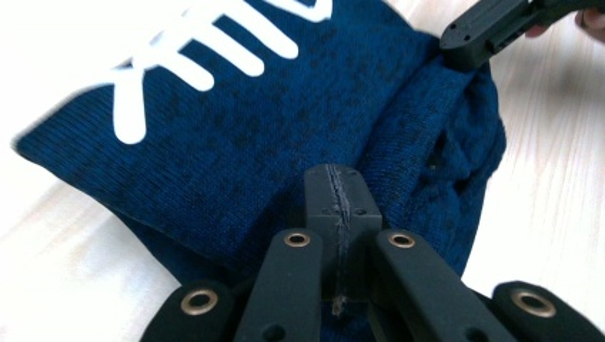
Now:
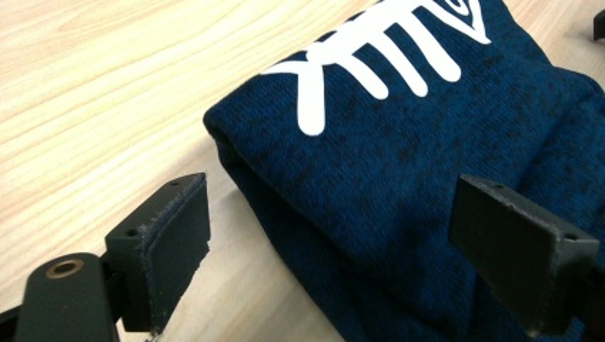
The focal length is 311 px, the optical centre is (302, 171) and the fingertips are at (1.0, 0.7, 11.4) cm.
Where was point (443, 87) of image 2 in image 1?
[282, 63]
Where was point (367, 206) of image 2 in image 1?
[200, 200]
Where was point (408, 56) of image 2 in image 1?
[240, 40]
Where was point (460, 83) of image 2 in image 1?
[298, 59]
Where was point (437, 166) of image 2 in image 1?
[282, 141]
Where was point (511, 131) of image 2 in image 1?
[351, 99]
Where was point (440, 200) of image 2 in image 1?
[288, 173]
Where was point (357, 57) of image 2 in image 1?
[182, 54]
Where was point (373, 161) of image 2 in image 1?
[204, 155]
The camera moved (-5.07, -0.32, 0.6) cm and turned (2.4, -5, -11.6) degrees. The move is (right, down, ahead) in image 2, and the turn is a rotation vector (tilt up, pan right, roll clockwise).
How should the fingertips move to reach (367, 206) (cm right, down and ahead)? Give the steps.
In image 1: (200, 200)
Lens distortion: small
Corrected for the turn = (200, 200) rotated by (-2.4, 5, 11.6) degrees = (224, 194)
Parallax in x = 224 − 367 = -143 px
Pixels from centre = 224 − 302 = -78 px
Depth = (focal length × move right − pixels from centre × move ahead) / parallax = (311 × (-5.07) − (-78) × 0.6) / (-143) = (-1576.77 − (-46.8)) / (-143) = -1529.97 / (-143) = 10.7 cm
Right of the camera = (x − centre x) × depth / focal length = (367 − 302) × 10.7 / 311 = 2.2 cm
Down from the camera = (y − centre y) × depth / focal length = (206 − 171) × 10.7 / 311 = 1.2 cm
From the fingertips = (right, down, depth) − fingertips = (2.2, 1.2, 10.7) − (1.0, 0.7, 11.4) = (1.2, 0.5, -0.7) cm
If I closed now, would that point be between the fingertips? yes
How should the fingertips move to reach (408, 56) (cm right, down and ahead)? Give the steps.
In image 1: (240, 40)
Lens distortion: small
Corrected for the turn = (240, 40) rotated by (-2.4, 5, 11.6) degrees = (294, 49)
Parallax in x = 294 − 408 = -114 px
Pixels from centre = 294 − 302 = -8 px
Depth = (focal length × move right − pixels from centre × move ahead) / parallax = (311 × (-5.07) − (-8) × 0.6) / (-114) = (-1576.77 − (-4.8)) / (-114) = -1571.97 / (-114) = 13.8 cm
Right of the camera = (x − centre x) × depth / focal length = (408 − 302) × 13.8 / 311 = 4.7 cm
Down from the camera = (y − centre y) × depth / focal length = (56 − 171) × 13.8 / 311 = -5.1 cm
From the fingertips = (right, down, depth) − fingertips = (4.7, -5.1, 13.8) − (1.0, 0.7, 11.4) = (3.7, -5.8, 2.4) cm
If I closed now, would that point be between the fingertips? no
